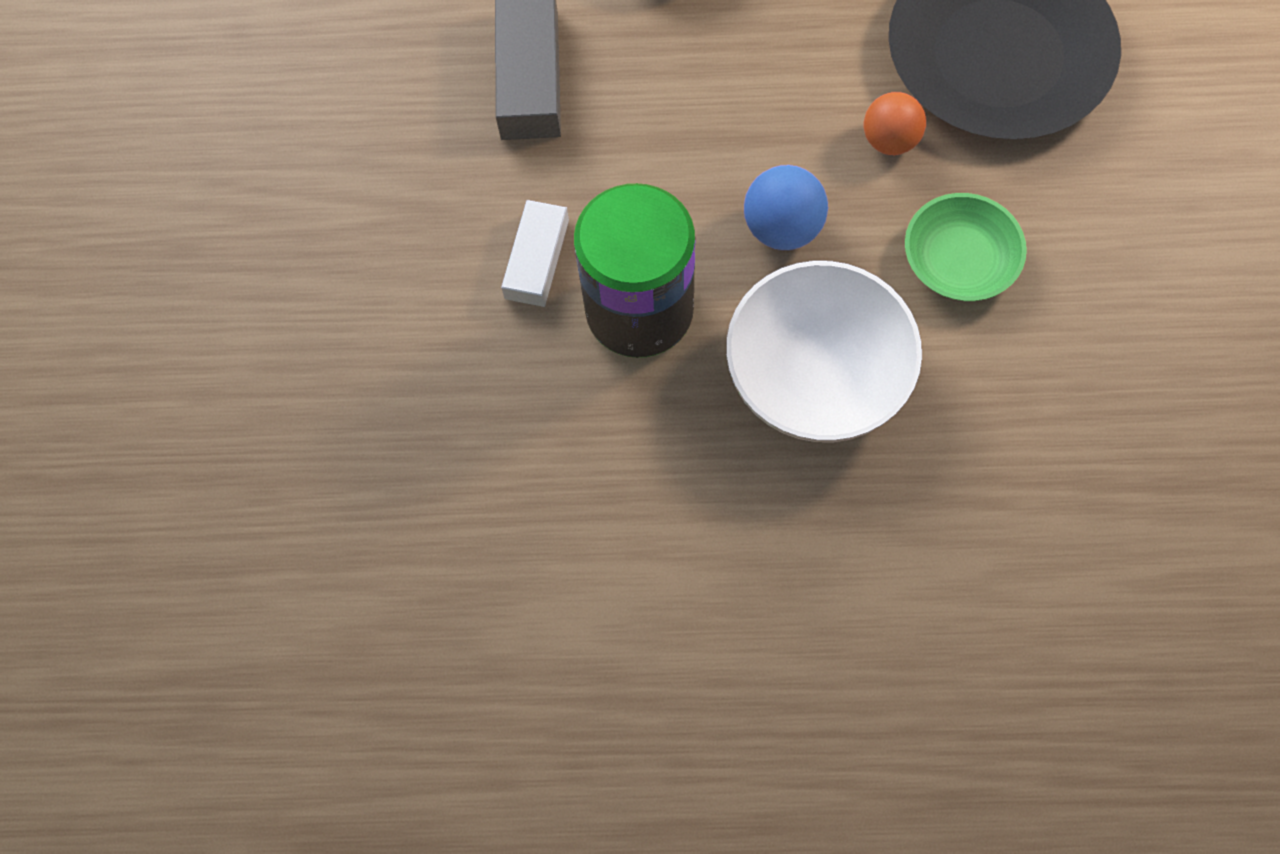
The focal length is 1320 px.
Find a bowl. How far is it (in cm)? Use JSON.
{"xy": [965, 246], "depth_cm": 91.0}
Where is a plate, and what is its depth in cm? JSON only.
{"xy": [1006, 61], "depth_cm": 96.0}
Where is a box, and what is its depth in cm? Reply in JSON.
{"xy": [527, 69], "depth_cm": 93.8}
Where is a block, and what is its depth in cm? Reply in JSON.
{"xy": [535, 253], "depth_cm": 90.1}
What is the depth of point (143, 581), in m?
0.851
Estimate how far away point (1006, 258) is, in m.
0.902
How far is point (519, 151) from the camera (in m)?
0.951
